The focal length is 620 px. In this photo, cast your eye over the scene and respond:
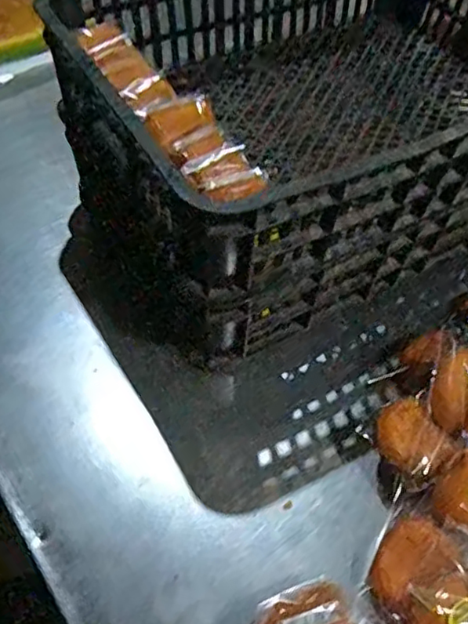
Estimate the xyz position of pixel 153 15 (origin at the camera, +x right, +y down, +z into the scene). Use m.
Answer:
(-0.105, -0.392, 0.875)

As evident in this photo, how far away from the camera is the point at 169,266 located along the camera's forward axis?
71.0 cm

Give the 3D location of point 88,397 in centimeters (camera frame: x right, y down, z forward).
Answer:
(-17.8, 10.7, 77.0)

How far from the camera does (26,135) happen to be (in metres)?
1.082

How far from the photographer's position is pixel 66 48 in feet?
2.696

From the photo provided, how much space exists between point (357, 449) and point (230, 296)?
23.7 cm

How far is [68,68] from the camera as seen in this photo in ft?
2.711

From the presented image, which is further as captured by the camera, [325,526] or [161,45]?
[161,45]

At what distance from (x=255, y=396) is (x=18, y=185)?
0.541m

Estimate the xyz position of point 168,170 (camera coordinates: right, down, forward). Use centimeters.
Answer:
(-6.9, -15.0, 68.6)

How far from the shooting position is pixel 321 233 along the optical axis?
0.680m

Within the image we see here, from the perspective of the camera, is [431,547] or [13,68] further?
[13,68]

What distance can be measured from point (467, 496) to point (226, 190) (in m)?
0.402

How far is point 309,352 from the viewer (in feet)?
2.654

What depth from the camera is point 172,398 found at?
0.768 m

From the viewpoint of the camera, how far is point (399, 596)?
1.899 feet

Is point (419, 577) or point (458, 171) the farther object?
point (458, 171)

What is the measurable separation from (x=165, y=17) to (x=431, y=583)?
787mm

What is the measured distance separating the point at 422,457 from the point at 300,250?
263mm

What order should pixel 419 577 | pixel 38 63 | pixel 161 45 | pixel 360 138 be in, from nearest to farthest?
pixel 419 577 < pixel 360 138 < pixel 161 45 < pixel 38 63

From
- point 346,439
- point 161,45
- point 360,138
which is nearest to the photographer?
point 360,138

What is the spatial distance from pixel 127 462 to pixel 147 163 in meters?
0.341

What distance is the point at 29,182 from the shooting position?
103.7cm
